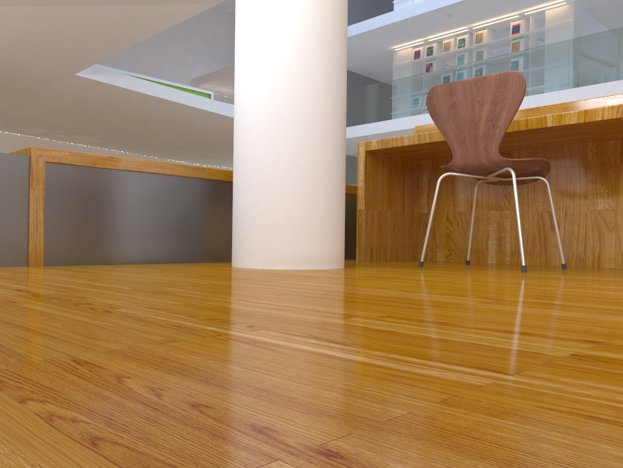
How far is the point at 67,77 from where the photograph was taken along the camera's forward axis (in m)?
8.57

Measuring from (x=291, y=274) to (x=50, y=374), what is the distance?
4.19 feet

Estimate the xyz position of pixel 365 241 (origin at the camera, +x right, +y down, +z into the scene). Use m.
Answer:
(0.27, 0.04, 2.83)

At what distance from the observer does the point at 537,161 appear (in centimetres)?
202

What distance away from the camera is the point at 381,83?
425 inches

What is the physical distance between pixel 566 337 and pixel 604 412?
288 mm

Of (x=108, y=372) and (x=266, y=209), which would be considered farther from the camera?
(x=266, y=209)

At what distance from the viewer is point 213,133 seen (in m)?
11.6

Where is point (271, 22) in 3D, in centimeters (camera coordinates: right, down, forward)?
(-14, -73, 197)

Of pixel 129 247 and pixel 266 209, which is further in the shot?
pixel 129 247

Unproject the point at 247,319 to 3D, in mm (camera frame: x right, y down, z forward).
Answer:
(-81, 107, 710)

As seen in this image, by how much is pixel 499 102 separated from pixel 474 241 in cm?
105

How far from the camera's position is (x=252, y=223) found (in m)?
1.99

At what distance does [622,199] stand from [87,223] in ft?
7.15

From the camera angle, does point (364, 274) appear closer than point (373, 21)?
Yes

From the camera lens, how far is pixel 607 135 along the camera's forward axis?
2.33 metres

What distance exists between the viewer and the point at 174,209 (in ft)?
7.66

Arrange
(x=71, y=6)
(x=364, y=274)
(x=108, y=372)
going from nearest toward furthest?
(x=108, y=372) < (x=364, y=274) < (x=71, y=6)

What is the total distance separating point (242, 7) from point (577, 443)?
2025 millimetres

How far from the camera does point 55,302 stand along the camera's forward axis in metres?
0.87

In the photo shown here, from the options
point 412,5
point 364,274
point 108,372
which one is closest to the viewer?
point 108,372

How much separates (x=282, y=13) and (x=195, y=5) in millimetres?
4932

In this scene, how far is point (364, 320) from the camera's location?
71 centimetres
